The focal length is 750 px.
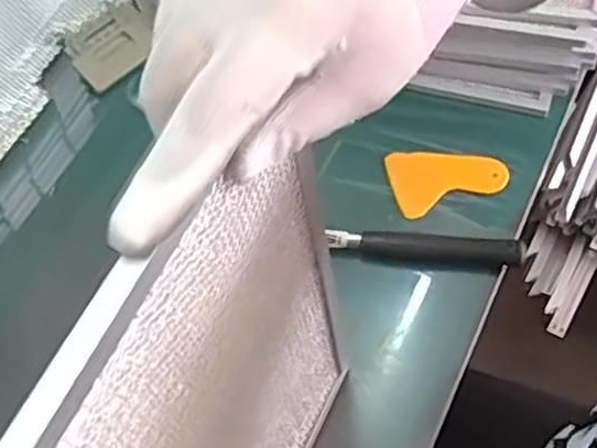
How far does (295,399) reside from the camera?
0.522 metres

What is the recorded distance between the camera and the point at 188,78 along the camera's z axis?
9.41 inches

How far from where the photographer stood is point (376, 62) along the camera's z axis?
253 millimetres

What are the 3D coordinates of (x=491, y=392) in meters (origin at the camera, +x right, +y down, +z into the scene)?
(0.208, 0.182, 0.788)

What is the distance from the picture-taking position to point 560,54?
647mm

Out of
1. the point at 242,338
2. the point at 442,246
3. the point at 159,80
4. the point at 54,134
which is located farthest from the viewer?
the point at 54,134

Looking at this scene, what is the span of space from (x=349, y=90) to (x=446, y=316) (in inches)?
14.44

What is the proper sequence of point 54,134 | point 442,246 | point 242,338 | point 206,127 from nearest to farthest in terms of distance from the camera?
point 206,127 → point 242,338 → point 442,246 → point 54,134

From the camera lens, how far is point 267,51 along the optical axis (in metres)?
0.224

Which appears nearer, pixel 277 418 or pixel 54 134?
pixel 277 418

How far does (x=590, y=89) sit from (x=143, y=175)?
576mm

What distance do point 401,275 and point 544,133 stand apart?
0.233 meters

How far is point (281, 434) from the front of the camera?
1.686 feet

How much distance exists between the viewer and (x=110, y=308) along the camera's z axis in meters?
0.228

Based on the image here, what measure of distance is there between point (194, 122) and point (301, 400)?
1.122ft

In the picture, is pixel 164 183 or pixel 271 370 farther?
pixel 271 370

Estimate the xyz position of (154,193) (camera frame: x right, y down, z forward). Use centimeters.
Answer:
(-4.2, -0.9, 22.5)

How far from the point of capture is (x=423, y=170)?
66.2cm

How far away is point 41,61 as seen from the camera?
763mm

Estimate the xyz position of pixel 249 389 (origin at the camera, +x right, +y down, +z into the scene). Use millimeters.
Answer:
(-33, 112, 508)

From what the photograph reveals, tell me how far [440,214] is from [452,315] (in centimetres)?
23.0

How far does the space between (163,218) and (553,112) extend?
1.867ft

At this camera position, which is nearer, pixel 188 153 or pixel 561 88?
pixel 188 153
